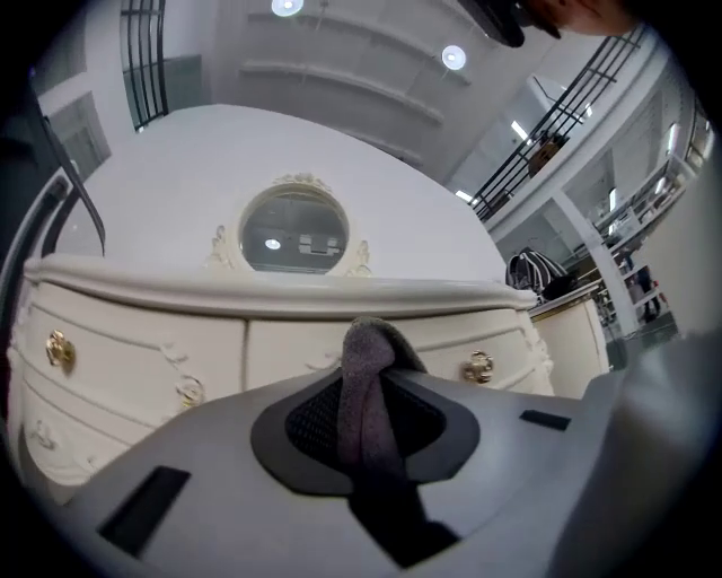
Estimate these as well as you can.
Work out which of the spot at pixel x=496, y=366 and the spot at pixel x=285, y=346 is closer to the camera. The spot at pixel x=285, y=346
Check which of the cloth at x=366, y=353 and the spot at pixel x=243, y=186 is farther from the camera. The spot at pixel x=243, y=186
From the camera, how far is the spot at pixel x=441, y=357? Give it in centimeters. 14.6 centimeters
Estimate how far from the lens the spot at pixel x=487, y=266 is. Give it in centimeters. 108.3 centimeters
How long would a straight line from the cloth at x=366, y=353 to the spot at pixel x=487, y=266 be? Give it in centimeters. 137.8 centimeters
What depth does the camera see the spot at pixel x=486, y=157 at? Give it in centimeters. 293.6 centimeters
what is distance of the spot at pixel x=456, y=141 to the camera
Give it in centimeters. 298.5 centimeters
